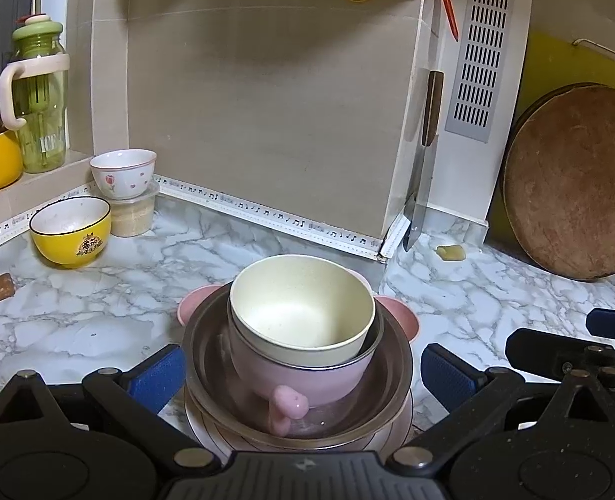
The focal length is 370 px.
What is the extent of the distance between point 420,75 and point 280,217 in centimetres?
28.1

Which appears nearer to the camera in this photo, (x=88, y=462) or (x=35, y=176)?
(x=88, y=462)

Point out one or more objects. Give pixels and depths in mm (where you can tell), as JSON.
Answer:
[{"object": "yellow bowl", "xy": [71, 232]}, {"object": "steel bowl", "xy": [388, 369], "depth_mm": 305}, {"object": "pink handled bowl", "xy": [298, 377], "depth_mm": 248}, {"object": "cream bowl", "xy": [303, 309], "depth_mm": 342}, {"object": "white flowered bowl", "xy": [123, 172], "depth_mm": 506}]

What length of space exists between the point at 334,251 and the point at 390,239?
0.290 feet

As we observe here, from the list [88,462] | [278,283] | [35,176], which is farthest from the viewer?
[35,176]

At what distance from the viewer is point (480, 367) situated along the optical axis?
1.325 ft

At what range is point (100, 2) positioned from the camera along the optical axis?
445mm

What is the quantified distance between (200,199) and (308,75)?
0.27 metres

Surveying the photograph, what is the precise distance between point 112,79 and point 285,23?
333mm

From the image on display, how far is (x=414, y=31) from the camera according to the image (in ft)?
1.18

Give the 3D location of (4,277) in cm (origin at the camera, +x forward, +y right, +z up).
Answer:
(41.6, -44.6, -3.8)

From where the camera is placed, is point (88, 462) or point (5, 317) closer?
point (88, 462)

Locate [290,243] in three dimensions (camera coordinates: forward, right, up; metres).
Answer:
(0.542, -0.024, 0.009)

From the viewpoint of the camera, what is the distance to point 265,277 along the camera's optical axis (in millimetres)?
326

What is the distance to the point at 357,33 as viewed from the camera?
1.272 ft

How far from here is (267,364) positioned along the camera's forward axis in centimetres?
25.0

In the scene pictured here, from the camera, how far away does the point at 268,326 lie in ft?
1.07

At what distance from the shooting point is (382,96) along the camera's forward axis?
41.2cm
